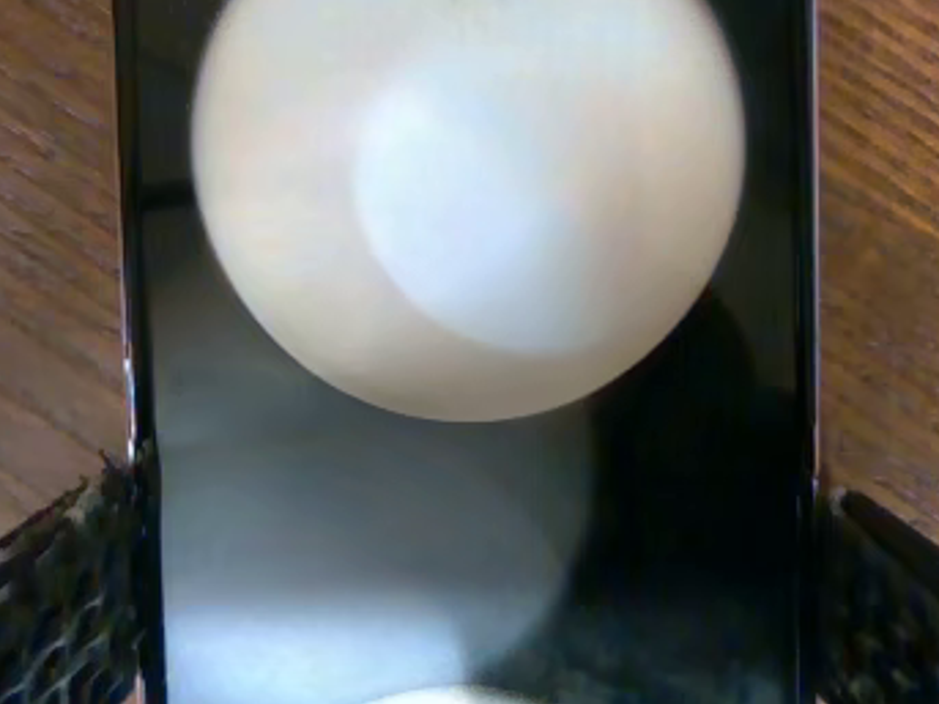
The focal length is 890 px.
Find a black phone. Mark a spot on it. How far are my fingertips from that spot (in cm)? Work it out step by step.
Where the fingertips would meet: at (485, 538), depth ~ 9.5 cm
Black phone: at (551, 560), depth ~ 8.7 cm
Ahead = object depth - fingertip depth = 8.7 - 9.5 = -0.8 cm
Right of the fingertips ~ 0.7 cm
Down from the fingertips ~ -0.1 cm
Straight-line distance = sqrt(ahead**2 + right**2 + down**2) = sqrt((-0.8)**2 + 0.7**2 + (-0.1)**2) = 1.1 cm
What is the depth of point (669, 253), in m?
0.085
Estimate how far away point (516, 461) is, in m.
0.086
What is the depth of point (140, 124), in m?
0.086
